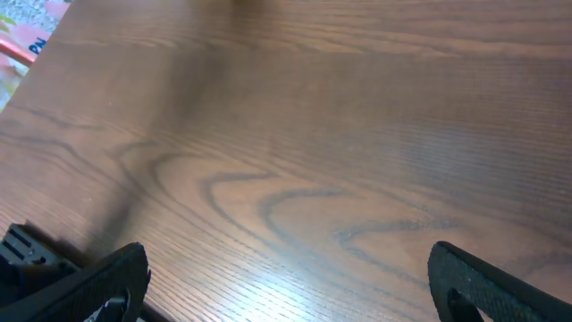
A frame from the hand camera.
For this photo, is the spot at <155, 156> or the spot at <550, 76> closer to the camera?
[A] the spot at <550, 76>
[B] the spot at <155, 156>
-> A
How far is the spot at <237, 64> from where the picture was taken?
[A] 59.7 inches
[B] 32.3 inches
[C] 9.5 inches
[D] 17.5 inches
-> D
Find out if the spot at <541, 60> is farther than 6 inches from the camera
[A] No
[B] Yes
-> B
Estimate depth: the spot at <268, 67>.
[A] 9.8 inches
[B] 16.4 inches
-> B
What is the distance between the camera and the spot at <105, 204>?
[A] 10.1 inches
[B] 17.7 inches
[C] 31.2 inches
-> B
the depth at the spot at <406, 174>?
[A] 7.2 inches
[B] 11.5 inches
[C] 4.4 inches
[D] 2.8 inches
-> B
